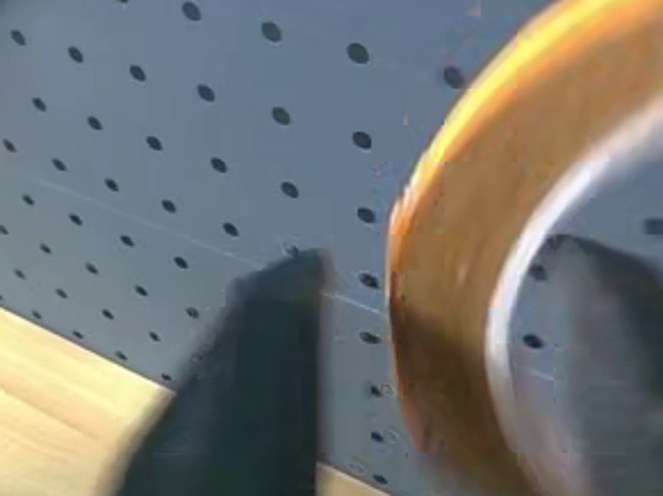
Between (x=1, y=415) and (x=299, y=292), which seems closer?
(x=299, y=292)

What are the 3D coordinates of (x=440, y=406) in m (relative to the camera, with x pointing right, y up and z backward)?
(0.013, -0.019, -0.107)

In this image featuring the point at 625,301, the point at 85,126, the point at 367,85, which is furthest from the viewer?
the point at 85,126

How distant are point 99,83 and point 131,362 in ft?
0.483

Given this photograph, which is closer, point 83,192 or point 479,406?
point 479,406

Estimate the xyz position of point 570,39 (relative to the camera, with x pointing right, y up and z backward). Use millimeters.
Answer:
(24, 21, -89)

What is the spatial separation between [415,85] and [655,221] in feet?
0.218

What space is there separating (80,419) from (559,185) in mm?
305

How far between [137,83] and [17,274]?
151mm

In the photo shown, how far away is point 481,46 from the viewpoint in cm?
20.5

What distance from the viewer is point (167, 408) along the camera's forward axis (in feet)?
0.257

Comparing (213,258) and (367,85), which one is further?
(213,258)

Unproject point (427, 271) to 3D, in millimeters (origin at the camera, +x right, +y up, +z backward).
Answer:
(11, -3, -101)

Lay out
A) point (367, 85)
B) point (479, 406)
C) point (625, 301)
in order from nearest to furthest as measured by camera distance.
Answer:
point (625, 301)
point (479, 406)
point (367, 85)

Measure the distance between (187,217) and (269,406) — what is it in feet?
0.767

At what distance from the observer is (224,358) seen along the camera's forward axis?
8.1cm

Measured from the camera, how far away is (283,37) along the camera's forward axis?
9.25 inches

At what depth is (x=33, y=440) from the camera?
356 mm

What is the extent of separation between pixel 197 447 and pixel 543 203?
44 millimetres

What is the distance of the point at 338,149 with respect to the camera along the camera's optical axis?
0.819 ft

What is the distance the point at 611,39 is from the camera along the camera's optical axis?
0.091 meters

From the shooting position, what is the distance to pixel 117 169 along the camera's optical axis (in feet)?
1.014

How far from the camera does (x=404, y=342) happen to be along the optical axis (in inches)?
4.19
